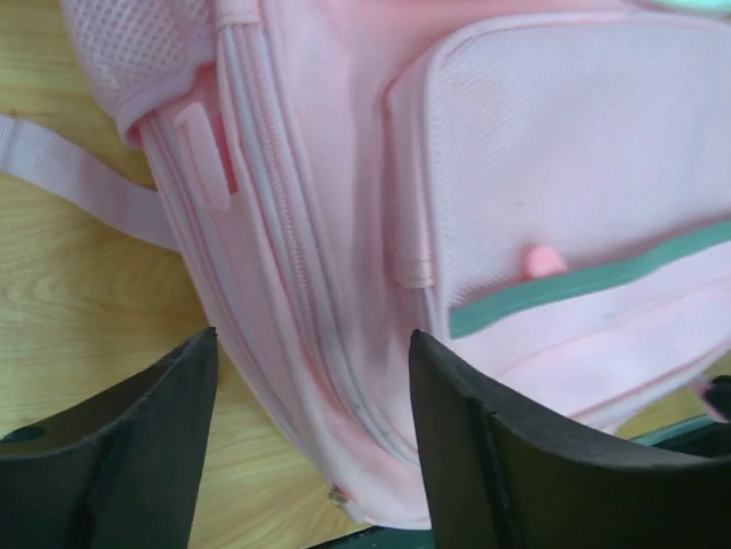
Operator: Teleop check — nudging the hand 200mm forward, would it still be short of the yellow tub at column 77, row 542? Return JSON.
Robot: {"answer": null}
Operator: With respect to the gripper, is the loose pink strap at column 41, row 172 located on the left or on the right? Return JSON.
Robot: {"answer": "left"}
